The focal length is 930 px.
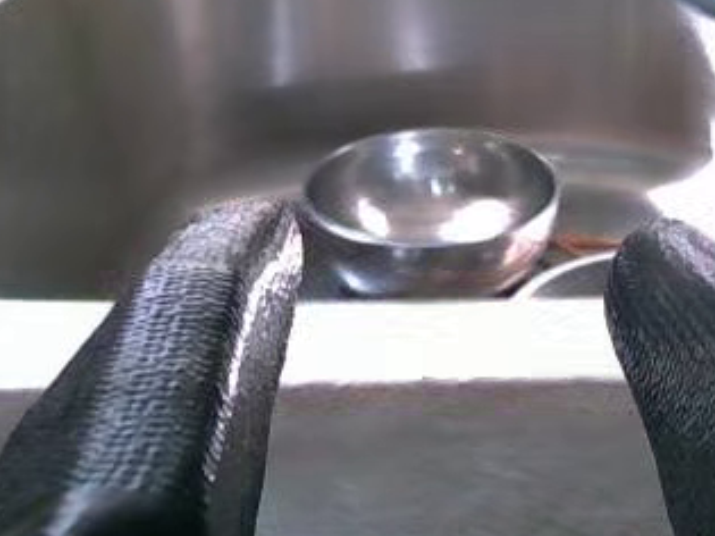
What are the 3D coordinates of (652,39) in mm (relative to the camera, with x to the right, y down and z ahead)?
(184, -142, 557)

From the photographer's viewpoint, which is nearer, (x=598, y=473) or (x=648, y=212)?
(x=598, y=473)

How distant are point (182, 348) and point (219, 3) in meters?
0.498

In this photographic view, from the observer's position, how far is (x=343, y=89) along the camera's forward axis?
0.588 metres

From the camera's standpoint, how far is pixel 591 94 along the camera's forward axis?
0.588 metres

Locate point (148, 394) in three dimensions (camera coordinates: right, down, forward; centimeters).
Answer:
(-1.4, 0.9, 6.6)

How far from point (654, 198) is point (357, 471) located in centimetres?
47.7

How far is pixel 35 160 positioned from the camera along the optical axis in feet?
1.313

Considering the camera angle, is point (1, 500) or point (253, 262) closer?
point (1, 500)

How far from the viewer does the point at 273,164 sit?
572 millimetres

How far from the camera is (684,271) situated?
0.087 metres

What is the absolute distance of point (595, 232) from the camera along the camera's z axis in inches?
22.01

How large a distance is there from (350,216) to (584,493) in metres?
0.393

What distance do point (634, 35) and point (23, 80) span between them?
1.196ft

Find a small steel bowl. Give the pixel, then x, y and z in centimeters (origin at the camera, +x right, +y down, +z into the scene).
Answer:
(427, 210), at (4.1, -3.4, 53.4)

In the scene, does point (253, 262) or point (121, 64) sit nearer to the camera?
point (253, 262)

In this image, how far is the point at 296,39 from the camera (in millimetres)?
568

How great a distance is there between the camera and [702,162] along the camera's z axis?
1.851 feet
